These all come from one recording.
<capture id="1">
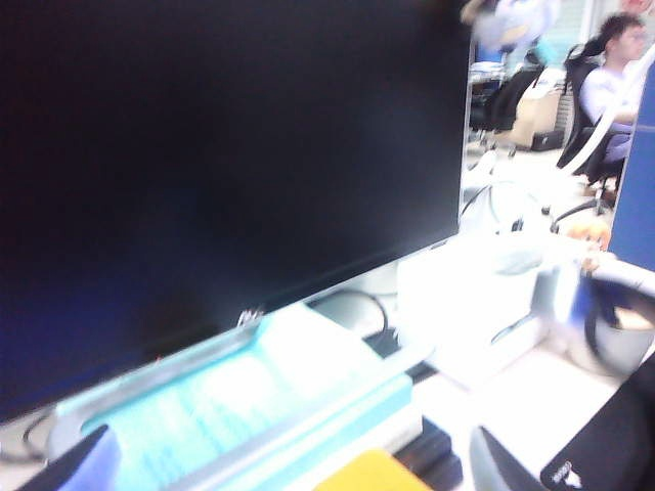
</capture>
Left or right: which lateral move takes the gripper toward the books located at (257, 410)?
left
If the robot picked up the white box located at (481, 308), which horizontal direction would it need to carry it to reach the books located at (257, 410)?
left
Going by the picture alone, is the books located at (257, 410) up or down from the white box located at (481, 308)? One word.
down
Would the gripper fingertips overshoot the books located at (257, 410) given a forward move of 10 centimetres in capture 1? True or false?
false
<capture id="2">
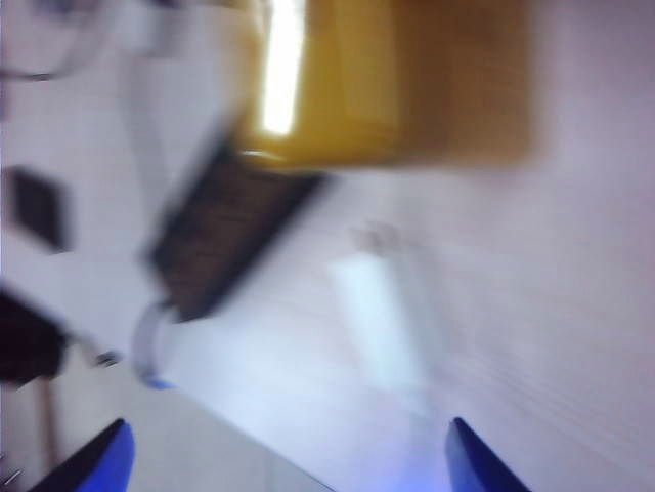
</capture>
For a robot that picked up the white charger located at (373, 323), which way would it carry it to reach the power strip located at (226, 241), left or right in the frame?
left
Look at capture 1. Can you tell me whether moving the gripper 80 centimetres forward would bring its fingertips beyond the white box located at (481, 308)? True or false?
true
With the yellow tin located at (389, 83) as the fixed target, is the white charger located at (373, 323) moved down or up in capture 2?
up
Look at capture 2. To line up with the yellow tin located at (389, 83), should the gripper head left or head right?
right
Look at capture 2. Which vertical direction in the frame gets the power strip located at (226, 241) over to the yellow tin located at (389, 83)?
up
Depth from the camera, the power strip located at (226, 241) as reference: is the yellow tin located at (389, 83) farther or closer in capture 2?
closer
